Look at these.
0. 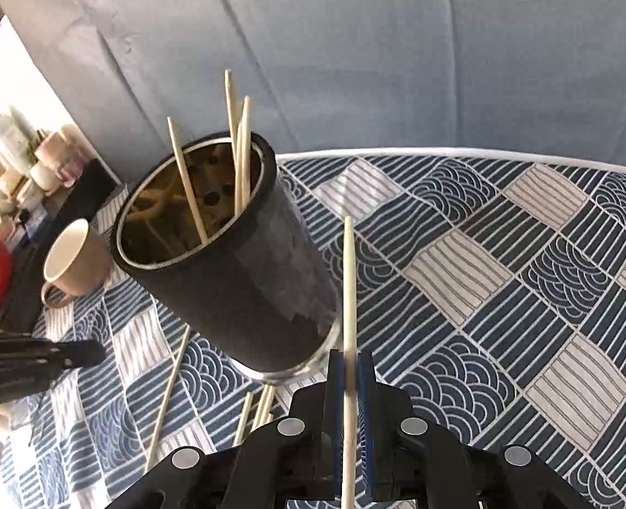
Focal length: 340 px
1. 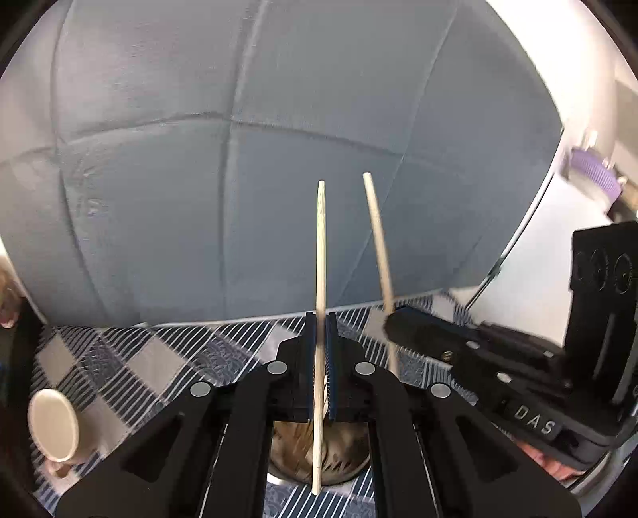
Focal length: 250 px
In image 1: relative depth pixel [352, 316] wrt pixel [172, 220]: 10 in
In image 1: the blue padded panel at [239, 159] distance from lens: 8 in
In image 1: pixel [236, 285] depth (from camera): 12 in
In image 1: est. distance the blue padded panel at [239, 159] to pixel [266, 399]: 8 in
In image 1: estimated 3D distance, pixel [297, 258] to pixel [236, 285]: 3 in
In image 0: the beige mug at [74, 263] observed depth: 15 in
